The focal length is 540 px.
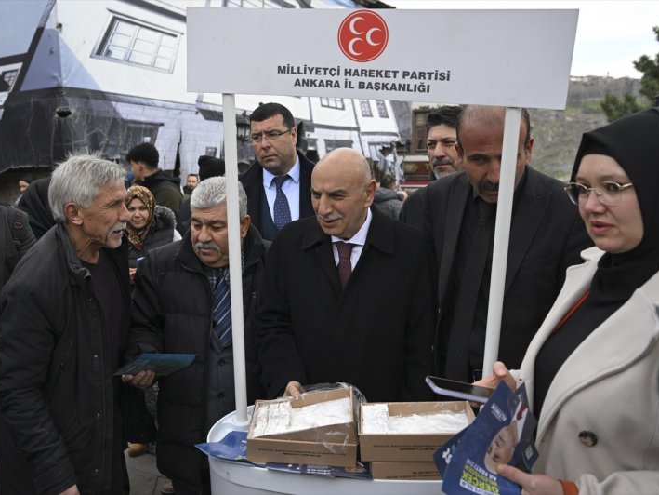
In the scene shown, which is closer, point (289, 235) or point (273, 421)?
point (273, 421)

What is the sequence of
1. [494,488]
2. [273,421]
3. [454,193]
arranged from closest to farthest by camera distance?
[494,488] → [273,421] → [454,193]

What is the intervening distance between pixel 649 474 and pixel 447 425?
1.70 feet

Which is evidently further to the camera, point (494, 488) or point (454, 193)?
point (454, 193)

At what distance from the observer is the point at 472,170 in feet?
7.26

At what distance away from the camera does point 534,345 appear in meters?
1.70

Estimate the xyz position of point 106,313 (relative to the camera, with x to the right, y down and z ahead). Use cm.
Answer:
(-100, 29, 243)

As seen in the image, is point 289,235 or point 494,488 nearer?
point 494,488

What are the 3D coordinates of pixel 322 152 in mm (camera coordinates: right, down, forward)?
(-174, -2559, 14571)

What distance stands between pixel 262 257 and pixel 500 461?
163cm

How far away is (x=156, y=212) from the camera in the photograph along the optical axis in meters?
4.43

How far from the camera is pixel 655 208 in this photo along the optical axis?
1381mm

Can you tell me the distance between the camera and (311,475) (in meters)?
1.61

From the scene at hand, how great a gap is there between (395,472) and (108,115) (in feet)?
27.3

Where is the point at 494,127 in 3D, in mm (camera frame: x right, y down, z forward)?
(636, -465, 2094)

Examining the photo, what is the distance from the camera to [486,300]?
88.4 inches

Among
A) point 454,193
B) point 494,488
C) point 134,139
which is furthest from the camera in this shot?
point 134,139

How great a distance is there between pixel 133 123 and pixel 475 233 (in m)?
8.09

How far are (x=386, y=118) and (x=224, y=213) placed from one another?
52.2ft

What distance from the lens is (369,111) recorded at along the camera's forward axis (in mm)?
17012

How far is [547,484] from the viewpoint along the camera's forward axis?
4.29 feet

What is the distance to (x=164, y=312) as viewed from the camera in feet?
8.66

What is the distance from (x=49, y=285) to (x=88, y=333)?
0.87 ft
